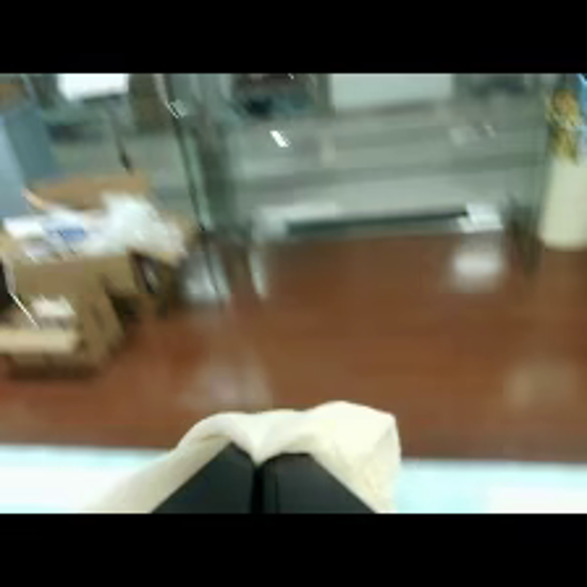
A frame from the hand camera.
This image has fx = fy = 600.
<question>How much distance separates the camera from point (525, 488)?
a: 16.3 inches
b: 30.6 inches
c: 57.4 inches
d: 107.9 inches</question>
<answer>b</answer>
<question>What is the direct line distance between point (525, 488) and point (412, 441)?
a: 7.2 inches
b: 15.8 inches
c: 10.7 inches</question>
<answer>a</answer>
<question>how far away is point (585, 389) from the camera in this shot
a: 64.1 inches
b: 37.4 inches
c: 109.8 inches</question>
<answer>b</answer>
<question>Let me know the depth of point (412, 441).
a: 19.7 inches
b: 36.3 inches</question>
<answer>b</answer>
